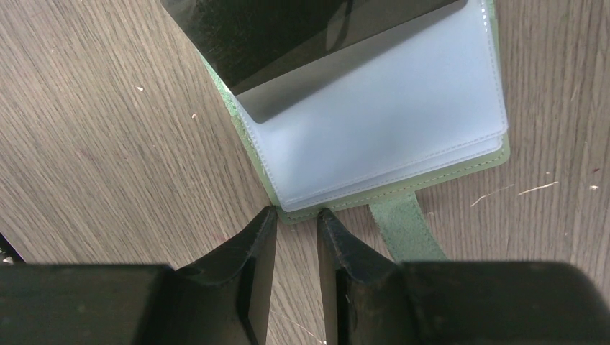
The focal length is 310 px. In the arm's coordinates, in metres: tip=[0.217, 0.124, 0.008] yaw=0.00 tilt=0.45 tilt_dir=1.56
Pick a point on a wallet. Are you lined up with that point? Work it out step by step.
Wallet: pixel (386, 123)
Going straight down, the gripper lands at: (295, 214)
Offset right in the image ≈ 0.036 m
Offset up in the image ≈ 0.047 m
Image right, in the arm's axes = (cos(yaw), sin(yaw)) = (cos(0.00), sin(0.00)) = (1.000, 0.000)
Image up, in the arm's axes = (-sin(yaw), cos(yaw)) = (0.000, 1.000)
Move = offset right * image right + offset up * image up = 0.036 * (1.000, 0.000) + 0.047 * (0.000, 1.000) = (0.036, 0.047) m
Goal = tip + move = (0.217, 0.124) + (0.036, 0.047) = (0.253, 0.171) m
Length of the move = sqrt(0.036^2 + 0.047^2) = 0.059 m
Lined up (within 0.02 m)? 0.059 >= 0.02, so no
